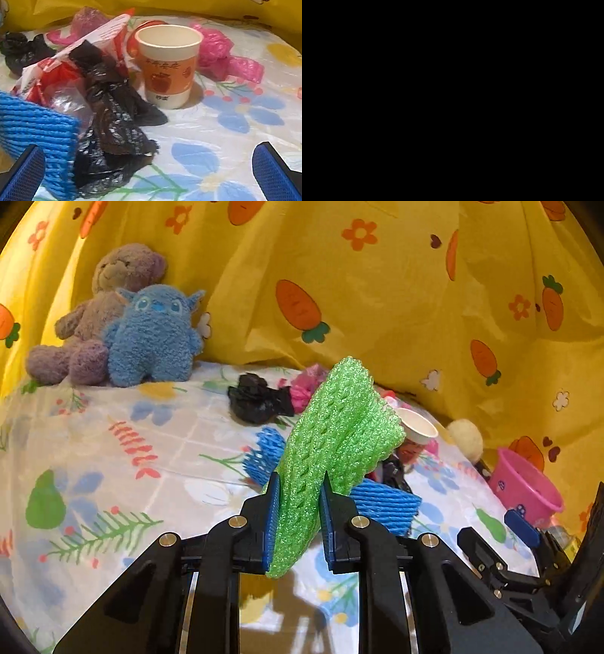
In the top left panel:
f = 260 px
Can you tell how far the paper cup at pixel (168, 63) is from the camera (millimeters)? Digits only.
254
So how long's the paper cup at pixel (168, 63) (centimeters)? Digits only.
9.6
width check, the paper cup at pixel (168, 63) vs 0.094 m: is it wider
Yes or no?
no
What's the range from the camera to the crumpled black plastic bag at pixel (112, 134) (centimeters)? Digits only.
20.8
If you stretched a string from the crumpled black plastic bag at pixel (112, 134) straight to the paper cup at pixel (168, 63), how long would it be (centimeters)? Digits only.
9.1
